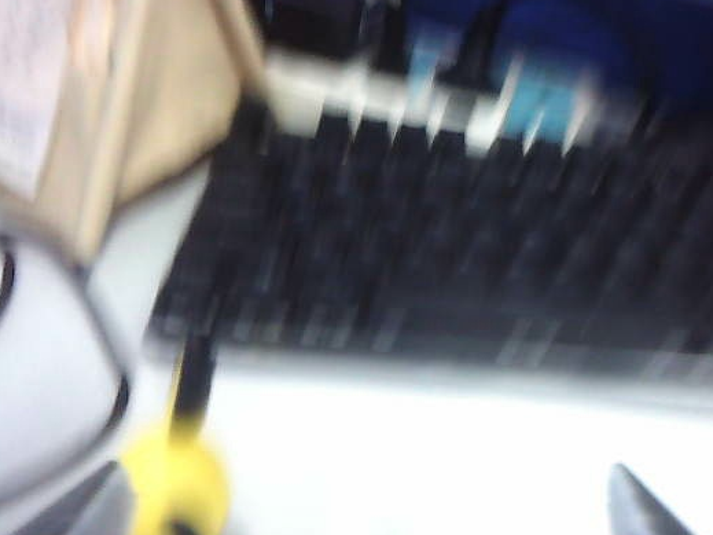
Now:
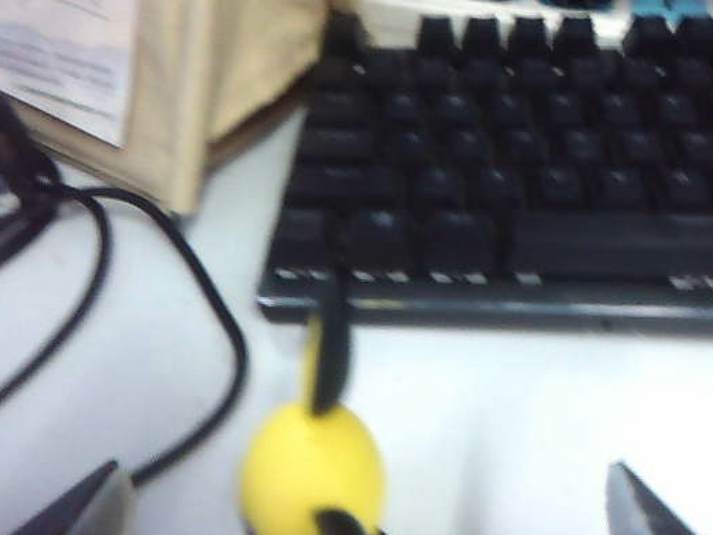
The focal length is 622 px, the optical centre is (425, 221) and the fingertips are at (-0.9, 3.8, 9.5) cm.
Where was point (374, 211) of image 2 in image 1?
[256, 279]
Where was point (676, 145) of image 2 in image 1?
[513, 245]
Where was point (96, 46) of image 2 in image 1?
[22, 113]
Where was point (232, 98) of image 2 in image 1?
[141, 162]
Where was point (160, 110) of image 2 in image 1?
[73, 172]
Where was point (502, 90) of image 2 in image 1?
[382, 183]
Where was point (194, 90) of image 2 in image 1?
[106, 159]
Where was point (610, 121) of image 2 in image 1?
[465, 220]
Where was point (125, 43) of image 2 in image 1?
[48, 114]
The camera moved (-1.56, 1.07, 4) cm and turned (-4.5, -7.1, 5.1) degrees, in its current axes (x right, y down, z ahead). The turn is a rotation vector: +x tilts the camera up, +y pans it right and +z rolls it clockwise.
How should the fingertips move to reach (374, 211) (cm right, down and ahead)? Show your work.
Same point in image 1: (256, 279)
Lens distortion: small
Corrected for the turn = (256, 279) rotated by (4.5, 7.1, -5.1) degrees = (340, 240)
Shift in x = 340 - 374 = -34 px
Pixels from centre = 340 - 425 = -85 px
Depth = (focal length × move right - pixels from centre × move ahead) / shift = (622 × (-1.56) - (-85) × 4) / (-34) = (-970.32 - (-340)) / (-34) = -630.32 / (-34) = 18.5 cm
Right of the camera = (x - centre x) × depth / focal length = (374 - 425) × 18.5 / 622 = -1.5 cm
Down from the camera = (y - centre y) × depth / focal length = (211 - 221) × 18.5 / 622 = -0.3 cm
Offset = (right, down, depth) - fingertips = (-1.5, -0.3, 18.5) - (-0.9, 3.8, 9.5) = (-0.6, -4.1, 9.0) cm
Is that point where the fingertips would close? no
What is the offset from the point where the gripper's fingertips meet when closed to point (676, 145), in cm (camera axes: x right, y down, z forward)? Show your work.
Same point in image 1: (513, 245)
Lens distortion: small
Corrected for the turn = (513, 245) rotated by (4.5, 7.1, -5.1) degrees = (593, 184)
Shift in x = 593 - 676 = -83 px
Pixels from centre = 593 - 425 = 168 px
Depth = (focal length × move right - pixels from centre × move ahead) / shift = (622 × (-1.56) - 168 × 4) / (-83) = (-970.32 - 672) / (-83) = -1642.32 / (-83) = 19.8 cm
Right of the camera = (x - centre x) × depth / focal length = (676 - 425) × 19.8 / 622 = 8.0 cm
Down from the camera = (y - centre y) × depth / focal length = (145 - 221) × 19.8 / 622 = -2.4 cm
Offset = (right, down, depth) - fingertips = (8.0, -2.4, 19.8) - (-0.9, 3.8, 9.5) = (8.9, -6.2, 10.3) cm
Is that point where the fingertips would close? no
